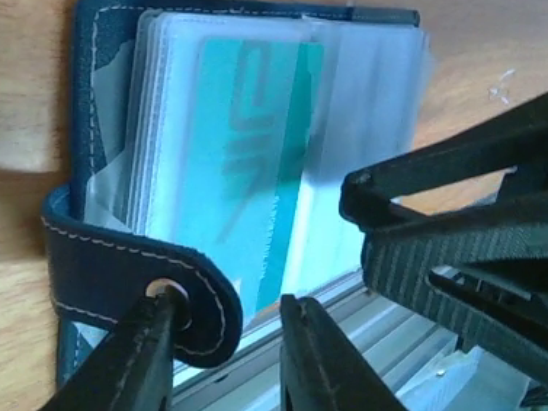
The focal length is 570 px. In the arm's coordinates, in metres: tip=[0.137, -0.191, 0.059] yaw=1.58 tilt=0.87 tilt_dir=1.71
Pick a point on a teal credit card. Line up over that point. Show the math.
Teal credit card: at (255, 86)
Spot straight below the gripper: (227, 326)
Error right in the picture: about 0.053 m
Error up in the picture: about 0.023 m
Picture right, in the arm's axes = (cos(yaw), sin(yaw)) = (cos(1.58), sin(1.58)) = (-0.009, 1.000)
Picture up, in the arm's axes = (-sin(yaw), cos(yaw)) = (-1.000, -0.009)
Move = error right * picture right + error up * picture up = 0.053 * (-0.009, 1.000) + 0.023 * (-1.000, -0.009) = (-0.023, 0.053) m
Goal = tip + move = (0.137, -0.191) + (-0.023, 0.053) = (0.114, -0.138) m
Length of the move = sqrt((-0.023)^2 + 0.053^2) = 0.058 m
Already lined up (within 0.02 m)? 0.058 >= 0.02, so no
